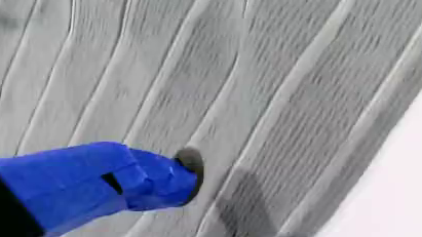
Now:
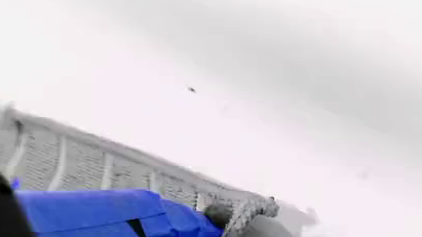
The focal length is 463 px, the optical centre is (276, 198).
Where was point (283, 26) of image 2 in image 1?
out of view
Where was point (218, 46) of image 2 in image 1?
out of view
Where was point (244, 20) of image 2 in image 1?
out of view
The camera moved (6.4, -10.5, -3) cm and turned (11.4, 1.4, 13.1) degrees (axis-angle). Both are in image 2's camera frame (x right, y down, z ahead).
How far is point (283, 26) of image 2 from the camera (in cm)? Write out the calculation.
Match in image 1: out of view, so can't triangulate
Depth ~ 14.9 cm
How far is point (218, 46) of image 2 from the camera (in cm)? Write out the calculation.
Match in image 1: out of view, so can't triangulate
Depth ~ 15.8 cm
